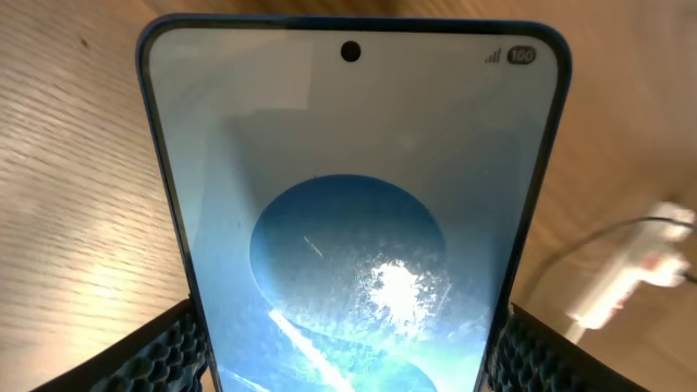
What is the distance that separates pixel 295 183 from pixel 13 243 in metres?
0.177

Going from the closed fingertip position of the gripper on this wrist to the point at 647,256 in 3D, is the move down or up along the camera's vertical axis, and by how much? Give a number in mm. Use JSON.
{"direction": "down", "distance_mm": 45}

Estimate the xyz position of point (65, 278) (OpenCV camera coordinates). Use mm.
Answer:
(-150, 43, 184)

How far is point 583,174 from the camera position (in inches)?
14.24

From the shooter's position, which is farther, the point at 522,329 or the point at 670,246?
the point at 670,246

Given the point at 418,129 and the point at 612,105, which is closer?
the point at 418,129

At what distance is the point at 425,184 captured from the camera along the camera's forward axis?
0.232 ft

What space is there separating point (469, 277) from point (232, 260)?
0.054 metres

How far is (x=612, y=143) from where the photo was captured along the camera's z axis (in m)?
0.359

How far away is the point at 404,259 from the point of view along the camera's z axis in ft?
0.256

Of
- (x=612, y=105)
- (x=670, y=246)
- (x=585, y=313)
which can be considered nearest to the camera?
(x=612, y=105)

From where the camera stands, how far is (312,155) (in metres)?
0.069

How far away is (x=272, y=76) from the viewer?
2.51 inches

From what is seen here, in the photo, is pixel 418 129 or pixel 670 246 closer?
pixel 418 129

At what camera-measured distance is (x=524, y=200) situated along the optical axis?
2.83 inches

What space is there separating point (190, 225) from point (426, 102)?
5.6 cm

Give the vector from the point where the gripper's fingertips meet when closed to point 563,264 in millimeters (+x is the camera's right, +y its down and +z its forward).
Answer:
(269, 52, 349)

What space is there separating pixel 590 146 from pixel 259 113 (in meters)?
0.375

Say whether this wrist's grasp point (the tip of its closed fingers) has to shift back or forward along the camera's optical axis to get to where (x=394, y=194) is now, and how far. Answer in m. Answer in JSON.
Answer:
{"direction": "back", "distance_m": 0.023}

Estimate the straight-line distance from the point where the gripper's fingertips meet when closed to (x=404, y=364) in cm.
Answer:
1.8

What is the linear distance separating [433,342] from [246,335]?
1.84 inches

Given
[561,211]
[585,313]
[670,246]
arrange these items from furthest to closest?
[585,313]
[670,246]
[561,211]

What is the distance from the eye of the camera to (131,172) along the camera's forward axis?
17.3cm

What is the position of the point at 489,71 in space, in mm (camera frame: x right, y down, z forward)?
(24, -22, 62)

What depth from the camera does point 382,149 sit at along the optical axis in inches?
2.69

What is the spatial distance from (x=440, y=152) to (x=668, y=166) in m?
0.540

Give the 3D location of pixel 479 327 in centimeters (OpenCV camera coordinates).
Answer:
(3.1, 3.2, 8.6)
